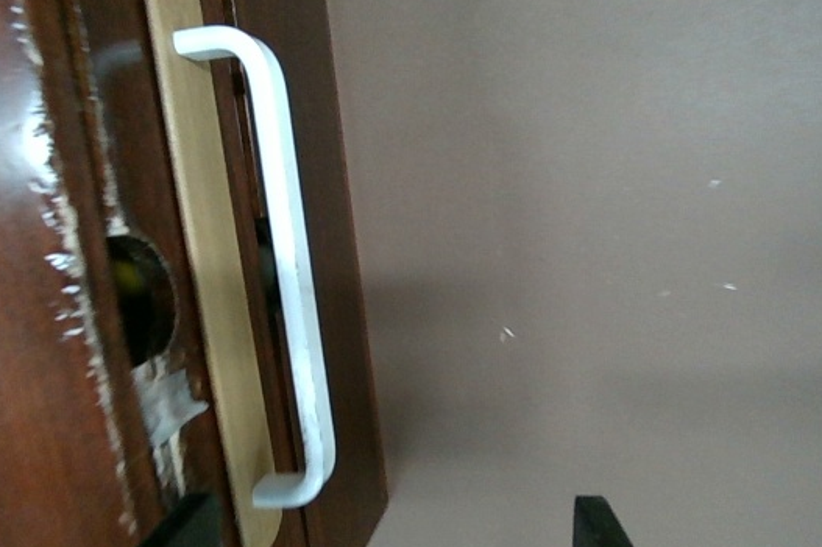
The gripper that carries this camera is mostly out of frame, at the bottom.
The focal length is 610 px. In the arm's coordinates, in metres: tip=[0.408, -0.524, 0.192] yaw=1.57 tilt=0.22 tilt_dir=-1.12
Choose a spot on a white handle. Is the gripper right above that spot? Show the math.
White handle: pixel (201, 44)
Where the gripper would land: (484, 345)
Offset right in the picture ≈ -0.067 m
Offset up in the picture ≈ 0.137 m
Picture right, in the arm's axes = (cos(yaw), sin(yaw)) = (cos(1.57), sin(1.57)) = (0.001, 1.000)
Picture up, in the arm's axes = (-sin(yaw), cos(yaw)) = (-1.000, 0.001)
Move = offset right × picture right + offset up × picture up = -0.067 × (0.001, 1.000) + 0.137 × (-1.000, 0.001) = (-0.137, -0.067) m
Goal = tip + move = (0.408, -0.524) + (-0.137, -0.067) = (0.271, -0.591) m
Distance to move = √((-0.137)² + (-0.067)²) = 0.153 m
Lined up (within 0.02 m)? 0.153 ≥ 0.02, so no
